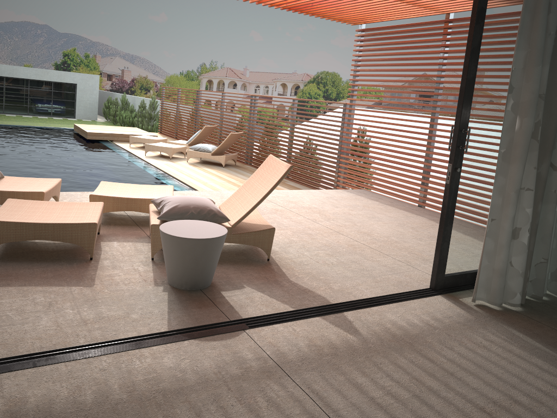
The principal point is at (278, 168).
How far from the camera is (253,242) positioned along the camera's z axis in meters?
3.99

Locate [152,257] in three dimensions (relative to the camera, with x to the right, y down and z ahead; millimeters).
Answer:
(-993, 702, 3789)

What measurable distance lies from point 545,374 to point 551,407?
34 centimetres

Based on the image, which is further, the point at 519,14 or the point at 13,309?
the point at 519,14

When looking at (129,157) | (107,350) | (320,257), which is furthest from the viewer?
(129,157)

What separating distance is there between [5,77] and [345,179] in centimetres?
2544

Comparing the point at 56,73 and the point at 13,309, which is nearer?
the point at 13,309

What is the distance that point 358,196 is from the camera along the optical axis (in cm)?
755

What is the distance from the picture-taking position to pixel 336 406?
2153mm

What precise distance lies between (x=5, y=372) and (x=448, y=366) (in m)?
2.20

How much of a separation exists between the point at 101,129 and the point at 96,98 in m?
16.6

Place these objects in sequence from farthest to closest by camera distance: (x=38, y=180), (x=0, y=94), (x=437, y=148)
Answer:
(x=0, y=94), (x=437, y=148), (x=38, y=180)

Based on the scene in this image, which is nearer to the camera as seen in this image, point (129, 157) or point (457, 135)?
point (457, 135)

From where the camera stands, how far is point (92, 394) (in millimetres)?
2062

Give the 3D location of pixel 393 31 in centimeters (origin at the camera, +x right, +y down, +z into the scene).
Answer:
(184, -218, 768)

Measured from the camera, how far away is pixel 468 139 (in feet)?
11.5

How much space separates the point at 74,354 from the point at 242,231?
187cm

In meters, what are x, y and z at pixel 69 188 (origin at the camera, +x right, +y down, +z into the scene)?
(-3.21, 0.31, 7.38)

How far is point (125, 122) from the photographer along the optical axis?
81.5ft

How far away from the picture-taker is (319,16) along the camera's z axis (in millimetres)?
7897

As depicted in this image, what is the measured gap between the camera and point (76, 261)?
3609 mm

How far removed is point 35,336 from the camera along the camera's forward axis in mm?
2514

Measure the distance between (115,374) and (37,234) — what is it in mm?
1721
